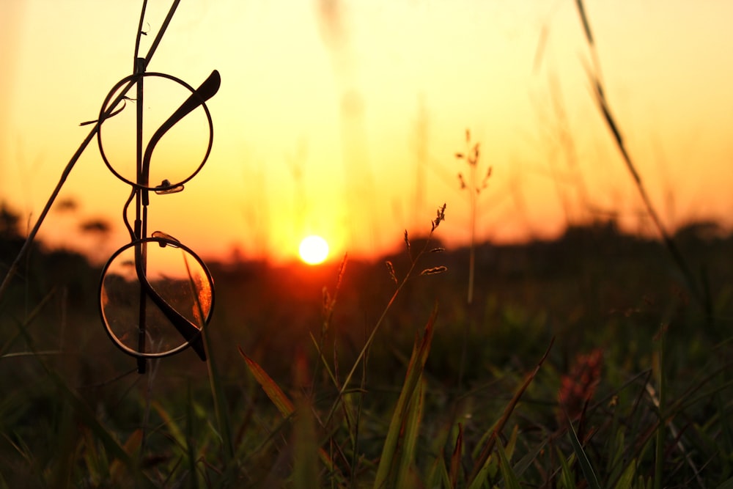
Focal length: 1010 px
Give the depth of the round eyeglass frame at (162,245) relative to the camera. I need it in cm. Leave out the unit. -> 42.1
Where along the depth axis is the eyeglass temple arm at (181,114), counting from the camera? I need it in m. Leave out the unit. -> 0.431
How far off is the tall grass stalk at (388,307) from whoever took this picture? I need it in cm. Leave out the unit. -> 41.4
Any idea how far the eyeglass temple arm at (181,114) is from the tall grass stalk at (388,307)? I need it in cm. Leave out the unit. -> 12.1
